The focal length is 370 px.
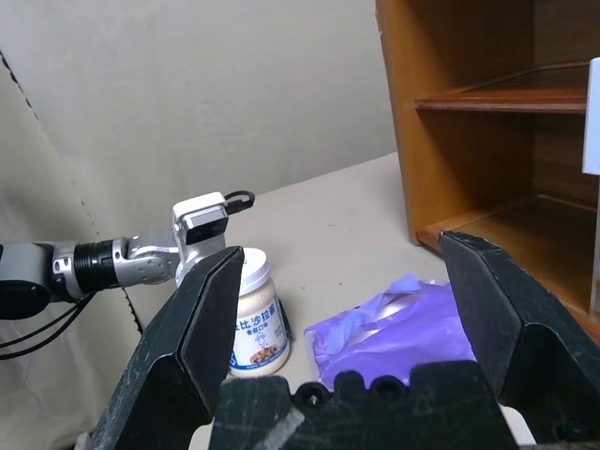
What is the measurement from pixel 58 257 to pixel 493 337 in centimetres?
39.0

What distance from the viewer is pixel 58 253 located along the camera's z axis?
13.97 inches

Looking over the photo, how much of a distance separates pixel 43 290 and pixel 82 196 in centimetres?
73.4

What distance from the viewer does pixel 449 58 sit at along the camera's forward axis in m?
0.387

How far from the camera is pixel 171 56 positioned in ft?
2.913

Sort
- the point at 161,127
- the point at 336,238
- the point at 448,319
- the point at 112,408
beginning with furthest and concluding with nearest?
the point at 161,127
the point at 336,238
the point at 448,319
the point at 112,408

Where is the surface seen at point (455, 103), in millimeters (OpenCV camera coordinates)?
(141, -109, 333)

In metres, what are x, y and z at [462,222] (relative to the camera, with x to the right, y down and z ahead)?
(0.192, -0.001, 0.433)

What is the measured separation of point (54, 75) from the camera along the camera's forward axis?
849 millimetres

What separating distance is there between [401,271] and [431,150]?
13.9 cm

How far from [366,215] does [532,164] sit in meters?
0.228

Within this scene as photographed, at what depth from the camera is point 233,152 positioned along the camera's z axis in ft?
3.305

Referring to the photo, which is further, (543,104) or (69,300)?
(69,300)

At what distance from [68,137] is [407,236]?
871 mm

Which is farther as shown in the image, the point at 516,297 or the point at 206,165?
the point at 206,165

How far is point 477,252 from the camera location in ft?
0.279

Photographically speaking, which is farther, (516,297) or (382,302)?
(382,302)

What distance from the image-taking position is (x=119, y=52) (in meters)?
0.861

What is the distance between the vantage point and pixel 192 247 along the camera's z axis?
34.2 centimetres

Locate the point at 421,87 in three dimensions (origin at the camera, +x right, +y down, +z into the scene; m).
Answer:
(0.128, -0.143, 0.385)

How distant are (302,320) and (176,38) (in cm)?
81.0

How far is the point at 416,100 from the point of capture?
382 millimetres

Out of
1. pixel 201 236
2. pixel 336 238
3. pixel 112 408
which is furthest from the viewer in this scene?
pixel 336 238
